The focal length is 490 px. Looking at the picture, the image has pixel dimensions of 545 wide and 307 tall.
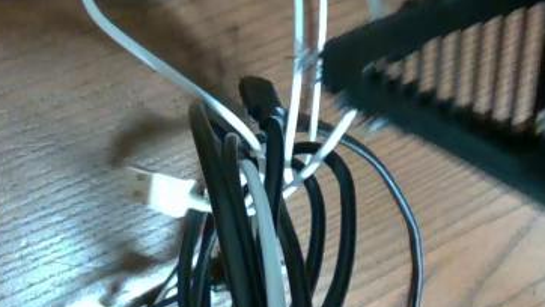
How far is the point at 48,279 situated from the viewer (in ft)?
0.601

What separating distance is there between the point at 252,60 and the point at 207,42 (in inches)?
0.81

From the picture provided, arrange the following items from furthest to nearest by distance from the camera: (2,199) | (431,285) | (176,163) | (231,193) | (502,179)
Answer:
1. (431,285)
2. (176,163)
3. (2,199)
4. (502,179)
5. (231,193)

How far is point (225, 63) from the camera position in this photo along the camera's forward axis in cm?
20.0

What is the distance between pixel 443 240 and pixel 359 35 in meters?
0.184

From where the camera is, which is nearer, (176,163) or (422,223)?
(176,163)

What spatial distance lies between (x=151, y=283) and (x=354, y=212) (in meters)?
0.100

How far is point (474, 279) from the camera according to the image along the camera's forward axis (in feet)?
0.981

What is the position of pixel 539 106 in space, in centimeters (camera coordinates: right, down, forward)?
(6.3, -1.1, 11.6)

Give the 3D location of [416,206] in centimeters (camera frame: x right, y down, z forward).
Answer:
(7.8, 2.9, 26.4)

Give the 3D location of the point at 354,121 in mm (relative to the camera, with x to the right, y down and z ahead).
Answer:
(39, -15, 236)

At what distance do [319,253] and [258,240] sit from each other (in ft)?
0.466

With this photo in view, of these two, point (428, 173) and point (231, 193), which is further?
point (428, 173)

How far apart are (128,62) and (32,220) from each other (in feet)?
0.223

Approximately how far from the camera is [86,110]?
7.05 inches

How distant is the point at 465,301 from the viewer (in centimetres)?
30.0

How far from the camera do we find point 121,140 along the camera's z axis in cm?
18.7

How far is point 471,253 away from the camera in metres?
0.293

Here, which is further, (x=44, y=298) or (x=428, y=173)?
(x=428, y=173)

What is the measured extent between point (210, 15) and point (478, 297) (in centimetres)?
23.9

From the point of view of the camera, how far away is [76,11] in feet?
0.565

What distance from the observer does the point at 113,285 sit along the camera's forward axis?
195 mm

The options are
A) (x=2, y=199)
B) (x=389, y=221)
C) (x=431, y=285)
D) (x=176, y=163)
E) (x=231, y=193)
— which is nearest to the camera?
(x=231, y=193)
